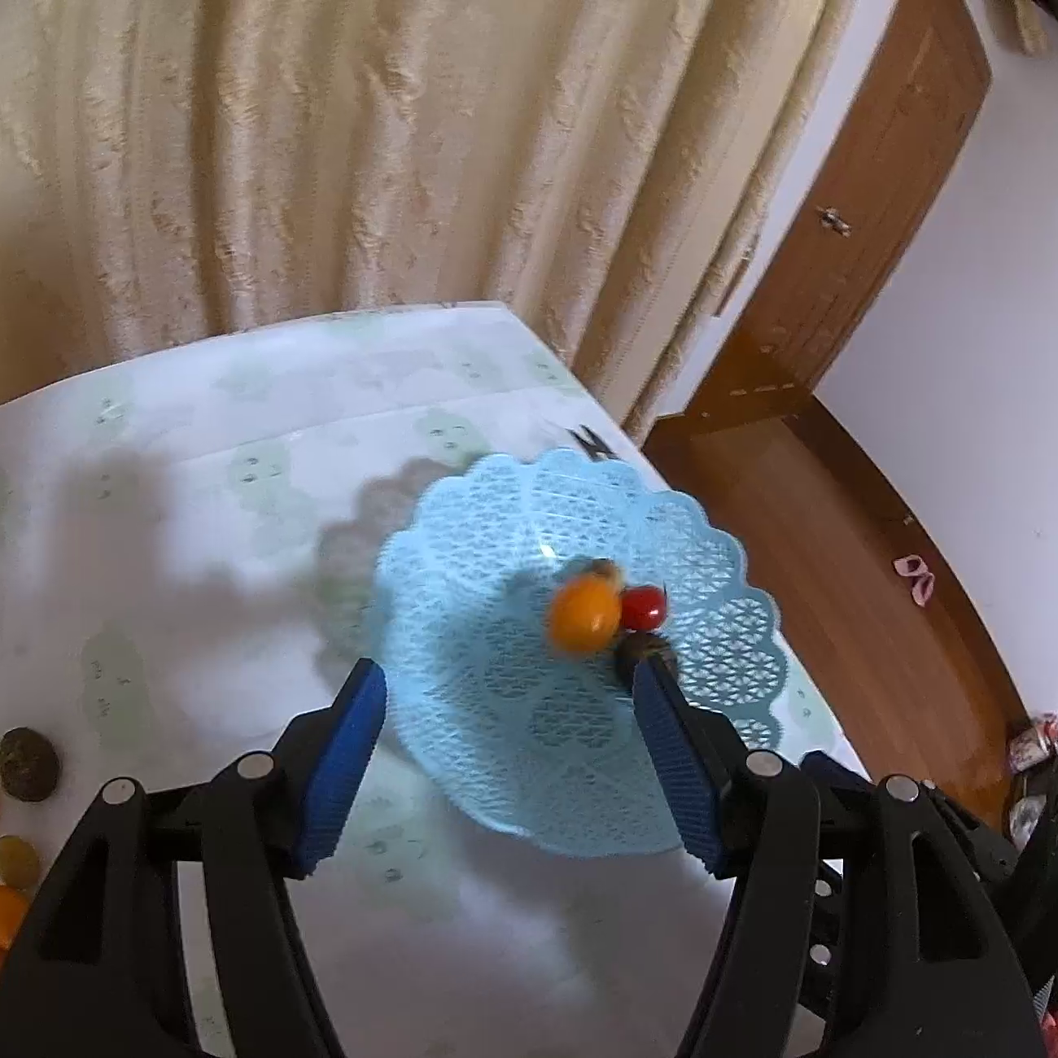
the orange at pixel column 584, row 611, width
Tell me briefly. Probably around 3.8 cm.
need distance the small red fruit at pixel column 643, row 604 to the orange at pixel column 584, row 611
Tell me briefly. roughly 4.3 cm
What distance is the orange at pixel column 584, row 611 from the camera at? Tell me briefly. 24.7 cm, roughly.
